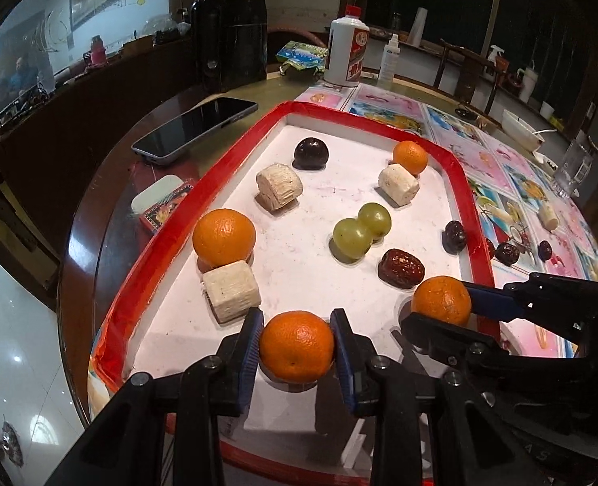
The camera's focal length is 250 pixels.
Does the orange at x=296, y=347 appear closer to the camera than the phone at x=196, y=131 in this picture? Answer yes or no.
yes
Which of the dark plum at x=310, y=153 or the surface at x=401, y=96 is the shorter distance from the camera? Tell me briefly.
The dark plum at x=310, y=153 is closest.
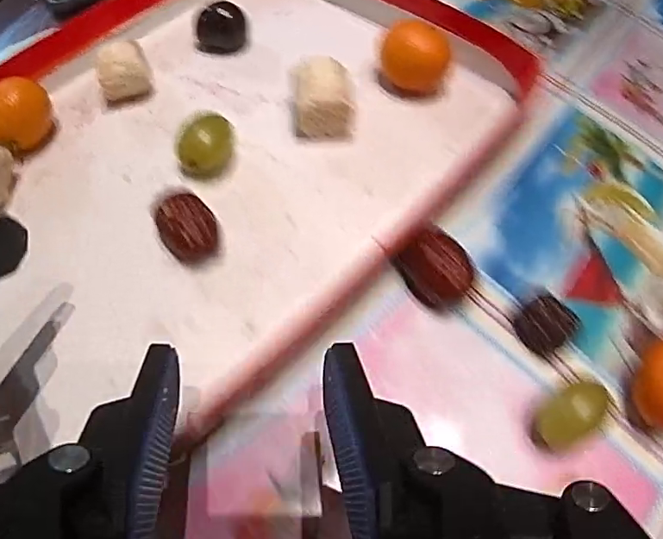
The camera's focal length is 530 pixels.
Does the surface at x=393, y=116 appear closer to the camera than the loose date at x=437, y=268 in this picture? Answer yes or no.
no
Which of the surface at x=315, y=133 or the surface at x=34, y=3 is the shorter distance from the camera? Tell me briefly.
The surface at x=315, y=133 is closest.
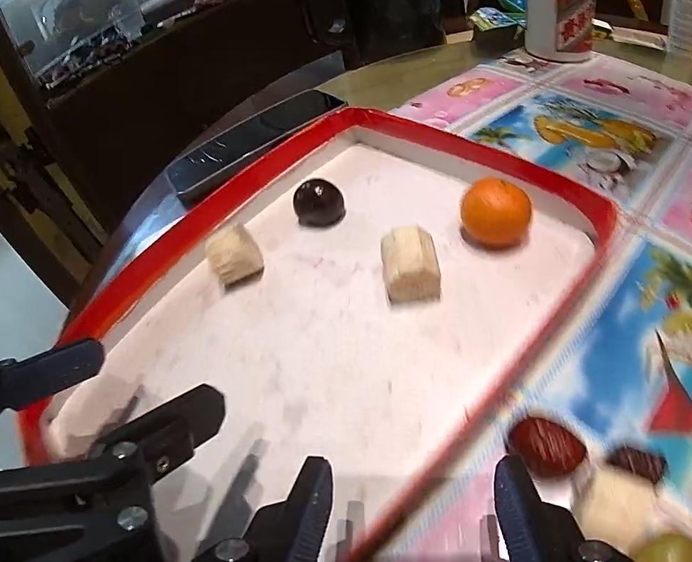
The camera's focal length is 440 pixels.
Does the green grape at x=664, y=553 appear closer to the camera than the red-rimmed white tray at x=559, y=193 in this picture? Answer yes or no.
yes
Which of the red date at x=546, y=445 or the dark plum at x=317, y=203 is the shorter distance from the camera? Tell me briefly.
The red date is closest.
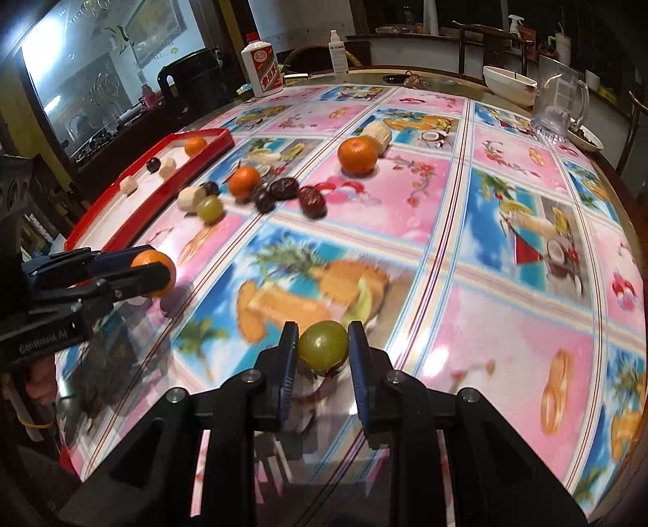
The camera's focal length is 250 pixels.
Does the surface at x=151, y=113 appear closer to the camera than the green grape at x=322, y=344 in this picture? Answer yes or no.
no
Which of the surface at x=174, y=103 or the surface at x=448, y=318 is the shorter distance from the camera? Tell me briefly.
The surface at x=448, y=318 is closest.
